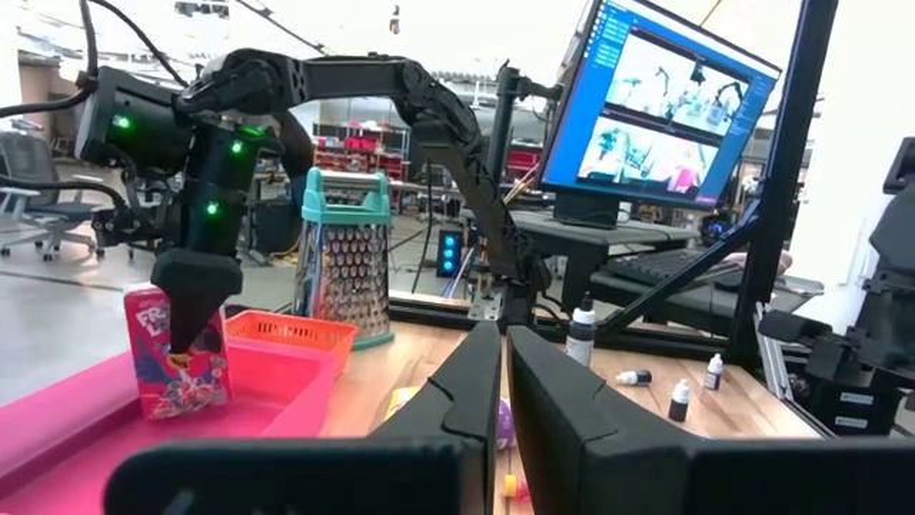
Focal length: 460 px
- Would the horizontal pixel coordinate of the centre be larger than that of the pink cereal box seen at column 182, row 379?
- Yes
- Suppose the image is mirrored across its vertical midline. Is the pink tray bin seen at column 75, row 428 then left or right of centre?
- Right
